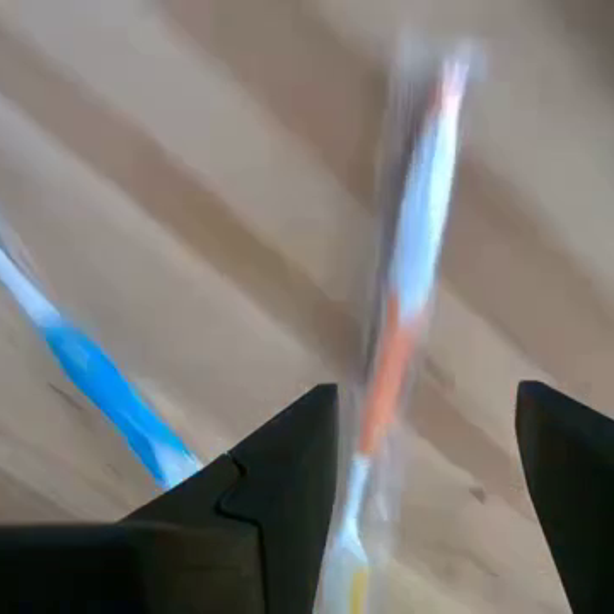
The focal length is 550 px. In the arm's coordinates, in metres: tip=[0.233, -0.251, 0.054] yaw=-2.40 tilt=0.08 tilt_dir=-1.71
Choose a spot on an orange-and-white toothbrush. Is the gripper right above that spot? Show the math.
Orange-and-white toothbrush: at (405, 292)
Spot straight below the gripper: (404, 300)
Gap right in the image ≈ 0.000 m
Gap up in the image ≈ 0.003 m
Image right, in the arm's axes = (cos(yaw), sin(yaw)) = (cos(-2.40), sin(-2.40)) = (-0.737, -0.675)
Image up, in the arm's axes = (-sin(yaw), cos(yaw)) = (0.675, -0.737)
Move = gap right × image right + gap up × image up = 0.000 × (-0.737, -0.675) + 0.003 × (0.675, -0.737) = (0.002, -0.002) m
Target = tip + move = (0.233, -0.251) + (0.002, -0.002) = (0.235, -0.253) m
Length of the move = √(0.002² + (-0.002)²) = 0.003 m
Lined up (within 0.02 m)? 0.003 < 0.02, so yes
